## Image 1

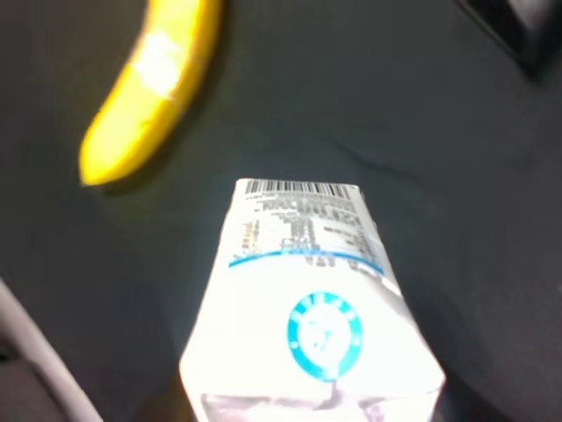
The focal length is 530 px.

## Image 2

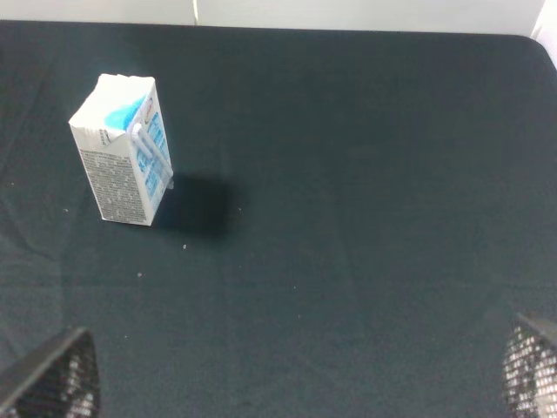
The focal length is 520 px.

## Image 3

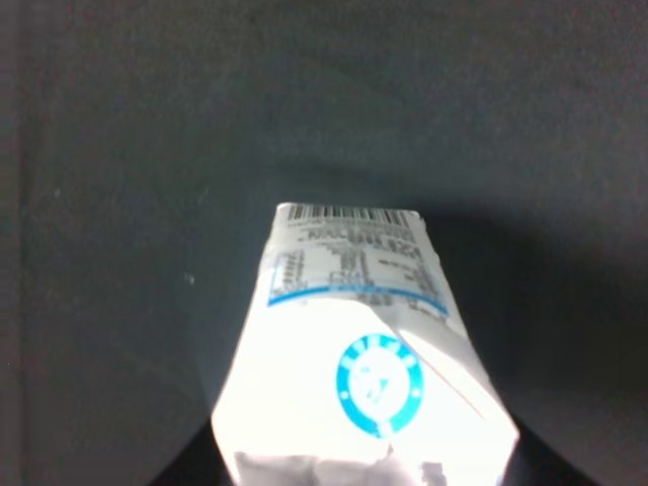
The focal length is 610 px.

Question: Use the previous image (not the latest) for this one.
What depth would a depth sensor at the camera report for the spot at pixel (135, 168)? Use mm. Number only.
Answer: 390

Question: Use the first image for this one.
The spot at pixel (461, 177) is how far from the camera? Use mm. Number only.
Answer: 295

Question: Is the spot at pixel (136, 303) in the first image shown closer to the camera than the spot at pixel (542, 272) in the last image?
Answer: no

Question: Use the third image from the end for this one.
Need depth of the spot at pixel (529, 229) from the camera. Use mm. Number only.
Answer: 290

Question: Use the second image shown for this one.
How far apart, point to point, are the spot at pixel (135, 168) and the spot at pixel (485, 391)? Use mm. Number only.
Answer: 291

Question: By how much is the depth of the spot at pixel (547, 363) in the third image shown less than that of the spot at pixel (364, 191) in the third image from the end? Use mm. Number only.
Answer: 55

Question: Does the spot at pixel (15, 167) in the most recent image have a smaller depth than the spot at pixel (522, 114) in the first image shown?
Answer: yes

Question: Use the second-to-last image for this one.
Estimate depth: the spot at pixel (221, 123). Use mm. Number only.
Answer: 526

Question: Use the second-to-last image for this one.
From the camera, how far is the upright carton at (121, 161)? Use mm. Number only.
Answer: 384

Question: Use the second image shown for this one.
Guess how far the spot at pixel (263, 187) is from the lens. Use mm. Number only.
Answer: 472

